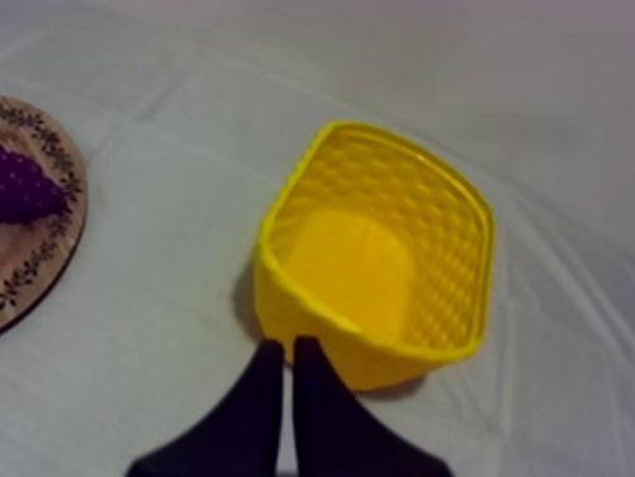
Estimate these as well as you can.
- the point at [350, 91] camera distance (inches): 24.7
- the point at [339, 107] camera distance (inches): 24.4
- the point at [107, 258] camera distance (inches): 15.3
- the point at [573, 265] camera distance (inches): 23.7
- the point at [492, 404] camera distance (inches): 17.0
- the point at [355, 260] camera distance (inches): 18.7
